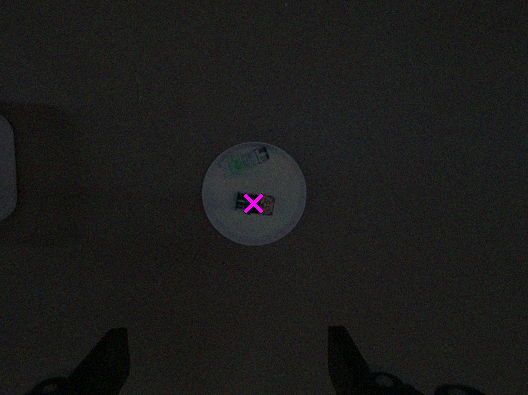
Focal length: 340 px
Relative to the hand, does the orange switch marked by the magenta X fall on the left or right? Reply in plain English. Horizontally, the orange switch marked by the magenta X is offset from the gripper to the right.
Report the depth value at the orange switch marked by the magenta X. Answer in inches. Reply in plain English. The distance between the lens and the orange switch marked by the magenta X is 23.2 in.
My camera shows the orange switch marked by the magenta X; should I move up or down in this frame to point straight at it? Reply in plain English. To be aimed dead at the orange switch marked by the magenta X, I should move in my camera view up.
